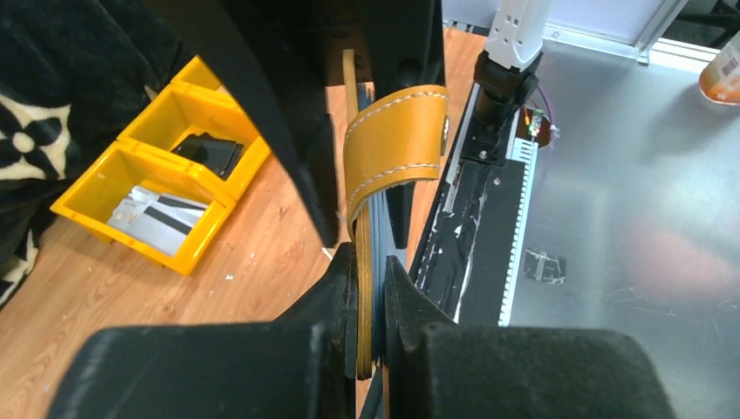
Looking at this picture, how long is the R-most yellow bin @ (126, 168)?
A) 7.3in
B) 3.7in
A

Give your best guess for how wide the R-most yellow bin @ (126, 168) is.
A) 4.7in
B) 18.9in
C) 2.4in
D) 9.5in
A

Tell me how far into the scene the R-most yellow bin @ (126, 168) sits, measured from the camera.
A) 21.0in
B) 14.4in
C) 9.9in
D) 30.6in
A

